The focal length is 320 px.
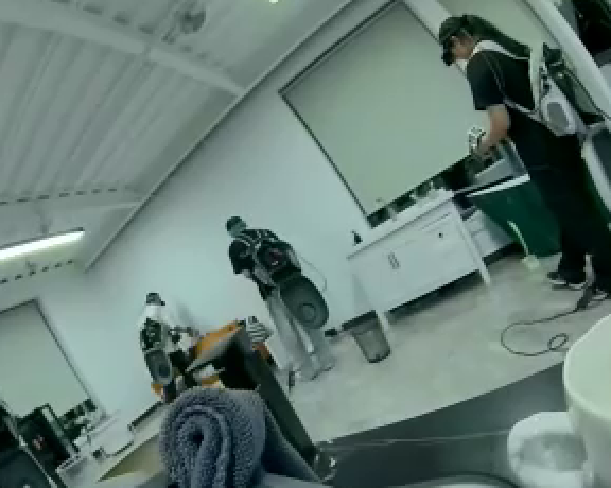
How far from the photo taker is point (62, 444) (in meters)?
2.587

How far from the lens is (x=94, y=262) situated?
4449 mm

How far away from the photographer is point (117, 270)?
14.303ft

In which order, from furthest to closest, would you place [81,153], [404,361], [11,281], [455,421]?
[11,281] → [81,153] → [404,361] → [455,421]

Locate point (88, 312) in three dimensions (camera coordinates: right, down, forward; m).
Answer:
(-3.368, 0.990, 4.156)

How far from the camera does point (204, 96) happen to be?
328.3cm

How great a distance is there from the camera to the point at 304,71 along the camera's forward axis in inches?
135.98

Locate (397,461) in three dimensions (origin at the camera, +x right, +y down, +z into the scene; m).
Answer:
(0.101, 0.201, 0.273)

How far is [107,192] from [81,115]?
4.662 feet

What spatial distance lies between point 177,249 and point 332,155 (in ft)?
7.387

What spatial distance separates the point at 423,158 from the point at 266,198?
1.679 metres

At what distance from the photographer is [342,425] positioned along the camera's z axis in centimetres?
171.6

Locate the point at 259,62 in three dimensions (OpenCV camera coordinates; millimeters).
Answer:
(-378, -1892, 3249)

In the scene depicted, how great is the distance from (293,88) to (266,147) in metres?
0.711

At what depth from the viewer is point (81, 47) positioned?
5.672ft

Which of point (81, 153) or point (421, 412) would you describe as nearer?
point (421, 412)

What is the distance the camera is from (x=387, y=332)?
9.319ft

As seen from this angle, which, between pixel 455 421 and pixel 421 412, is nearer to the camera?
pixel 455 421

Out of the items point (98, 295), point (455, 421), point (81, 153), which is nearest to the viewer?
point (455, 421)

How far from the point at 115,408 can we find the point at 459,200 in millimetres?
5179

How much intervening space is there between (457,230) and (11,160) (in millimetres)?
3700

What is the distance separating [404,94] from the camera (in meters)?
3.265

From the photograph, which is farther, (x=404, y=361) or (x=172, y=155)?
(x=172, y=155)
